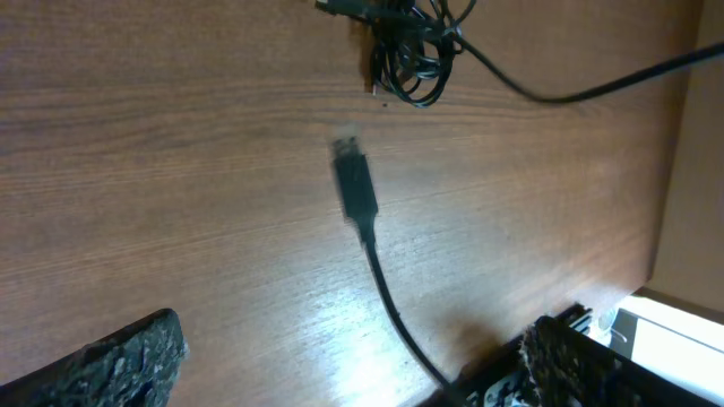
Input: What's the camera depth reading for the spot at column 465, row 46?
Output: 0.35 metres
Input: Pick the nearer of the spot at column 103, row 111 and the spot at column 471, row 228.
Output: the spot at column 103, row 111
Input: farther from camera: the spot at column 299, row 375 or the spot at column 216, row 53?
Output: the spot at column 299, row 375
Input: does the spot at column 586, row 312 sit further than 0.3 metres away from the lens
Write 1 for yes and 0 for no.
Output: 1
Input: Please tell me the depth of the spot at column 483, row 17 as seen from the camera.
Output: 0.36 metres
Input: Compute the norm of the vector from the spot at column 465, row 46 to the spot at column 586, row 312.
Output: 0.51 metres
